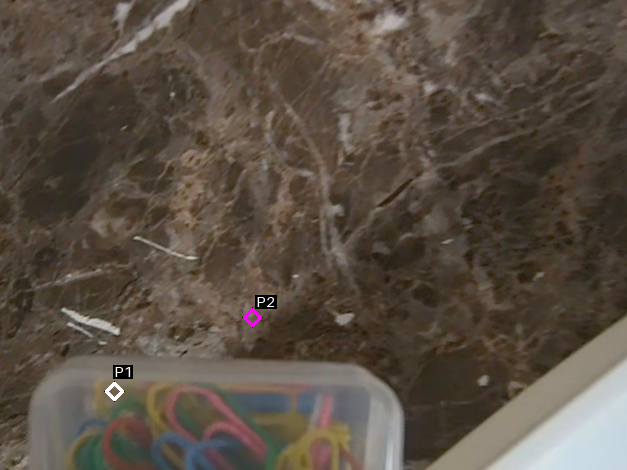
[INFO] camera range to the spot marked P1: 7.3cm
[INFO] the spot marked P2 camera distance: 22.3cm
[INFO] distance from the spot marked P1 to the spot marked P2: 15.1cm
